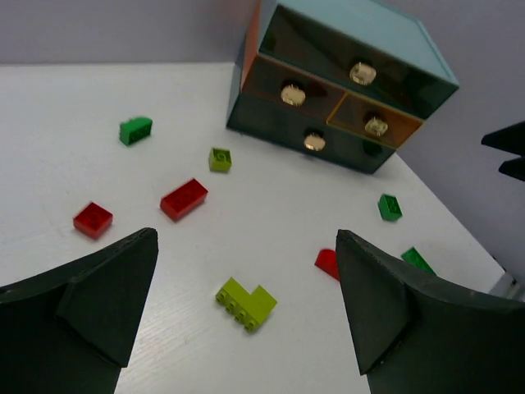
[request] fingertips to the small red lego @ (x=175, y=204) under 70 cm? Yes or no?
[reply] yes
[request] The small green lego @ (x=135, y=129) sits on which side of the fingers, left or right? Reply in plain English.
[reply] To reach the small green lego @ (x=135, y=129), the hand has to go left.
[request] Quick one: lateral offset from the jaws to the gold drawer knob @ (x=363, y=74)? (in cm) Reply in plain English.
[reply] The TCP must translate sideways to align with the gold drawer knob @ (x=363, y=74), by 16.8 cm to the right.
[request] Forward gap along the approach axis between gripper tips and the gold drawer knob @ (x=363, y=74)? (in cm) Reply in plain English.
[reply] Moving straight along its axis, the tool tip reaches the level of the gold drawer knob @ (x=363, y=74) after 38.3 cm.
